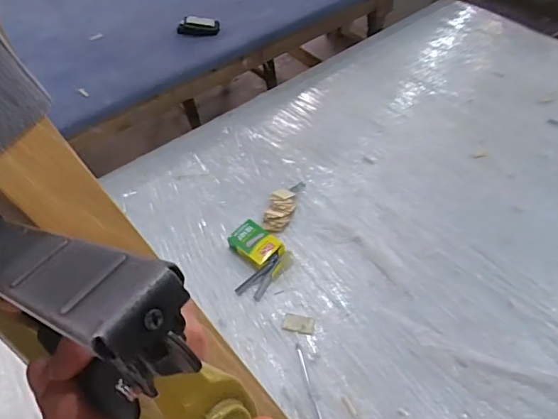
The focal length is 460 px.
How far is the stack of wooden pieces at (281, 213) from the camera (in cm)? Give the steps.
Edge pixels: (287, 189), (272, 232)
Real size ≈ 10.9 cm
Size in the image = √((287 - 272)² + (232 - 189)²) = 46 px
Distance = focal length × real size / size in the image = 460 × 10.9 / 46 = 109.0 cm
